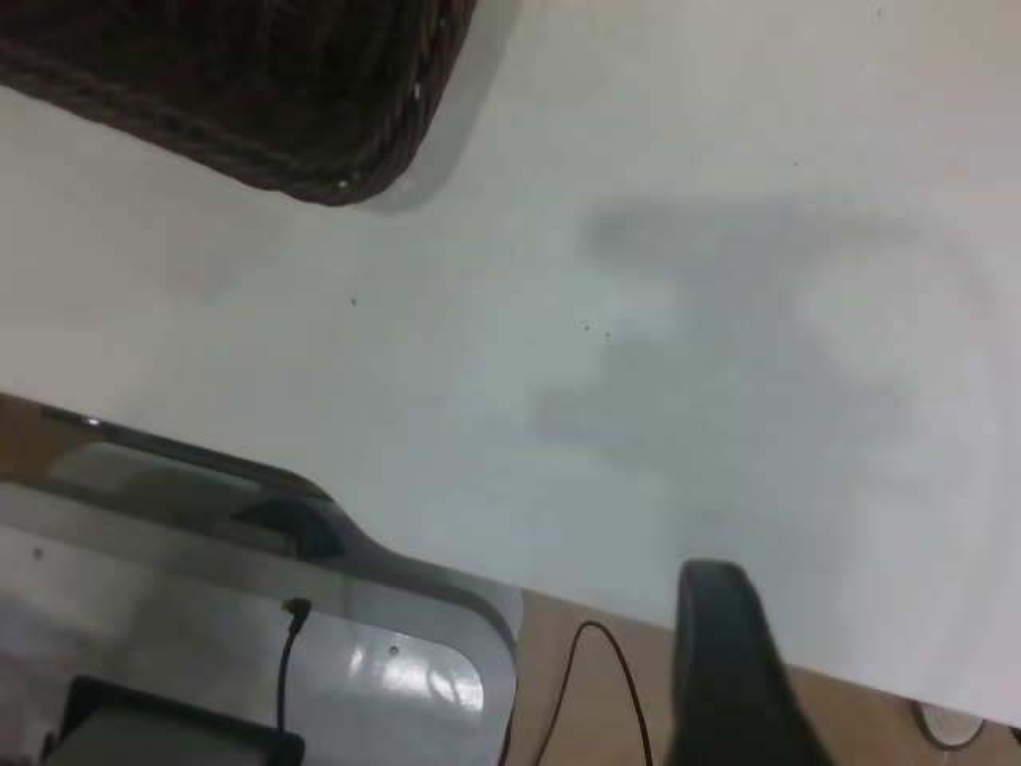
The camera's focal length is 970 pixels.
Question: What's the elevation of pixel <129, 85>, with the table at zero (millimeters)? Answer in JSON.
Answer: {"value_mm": 99}

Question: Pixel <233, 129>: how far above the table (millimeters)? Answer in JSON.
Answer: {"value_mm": 96}

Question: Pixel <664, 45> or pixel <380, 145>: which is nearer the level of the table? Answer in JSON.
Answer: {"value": "pixel <664, 45>"}

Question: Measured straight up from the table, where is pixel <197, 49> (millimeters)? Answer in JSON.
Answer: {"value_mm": 18}

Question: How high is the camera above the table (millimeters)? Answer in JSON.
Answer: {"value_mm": 441}

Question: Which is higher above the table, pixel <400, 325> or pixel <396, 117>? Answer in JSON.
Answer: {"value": "pixel <396, 117>"}

